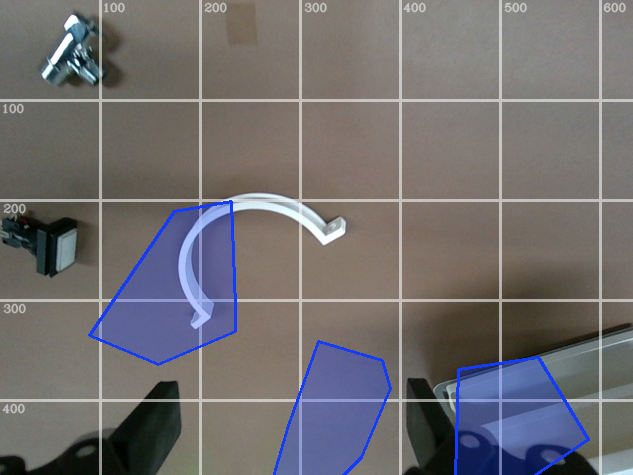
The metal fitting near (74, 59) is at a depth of 29 cm.
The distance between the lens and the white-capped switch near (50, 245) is 35 cm.
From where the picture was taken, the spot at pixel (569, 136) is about 36 cm away.
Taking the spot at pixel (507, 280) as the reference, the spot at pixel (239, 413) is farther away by 8 cm.
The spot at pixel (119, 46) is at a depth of 31 cm.
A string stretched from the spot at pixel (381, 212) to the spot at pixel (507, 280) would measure 17 cm.
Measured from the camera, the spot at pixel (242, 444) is 54 cm away.
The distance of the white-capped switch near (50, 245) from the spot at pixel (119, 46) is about 19 cm.
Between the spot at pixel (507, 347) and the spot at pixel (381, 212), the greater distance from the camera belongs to the spot at pixel (507, 347).
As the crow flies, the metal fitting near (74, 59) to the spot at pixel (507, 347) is 54 cm.
